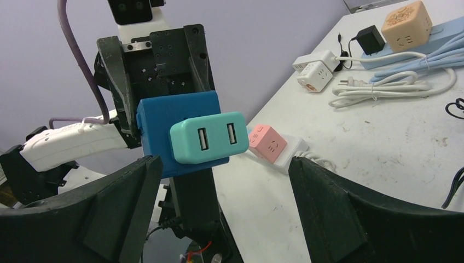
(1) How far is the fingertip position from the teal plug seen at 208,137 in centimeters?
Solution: 2.7 cm
